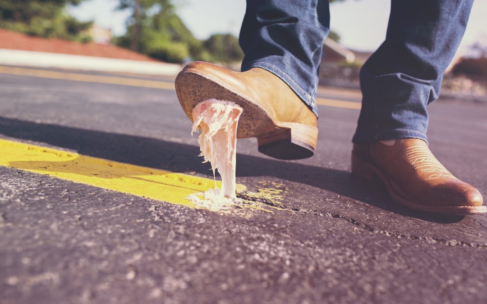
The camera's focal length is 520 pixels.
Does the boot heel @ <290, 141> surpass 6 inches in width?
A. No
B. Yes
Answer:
A
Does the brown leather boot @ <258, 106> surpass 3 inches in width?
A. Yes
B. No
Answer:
A
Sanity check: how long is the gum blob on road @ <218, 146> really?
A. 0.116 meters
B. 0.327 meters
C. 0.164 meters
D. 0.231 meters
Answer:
C
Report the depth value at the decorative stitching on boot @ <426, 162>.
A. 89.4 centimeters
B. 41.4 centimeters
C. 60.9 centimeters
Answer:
A
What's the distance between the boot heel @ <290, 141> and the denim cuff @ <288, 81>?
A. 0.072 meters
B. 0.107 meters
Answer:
B
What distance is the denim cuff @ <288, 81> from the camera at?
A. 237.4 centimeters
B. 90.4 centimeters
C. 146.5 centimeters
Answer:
B
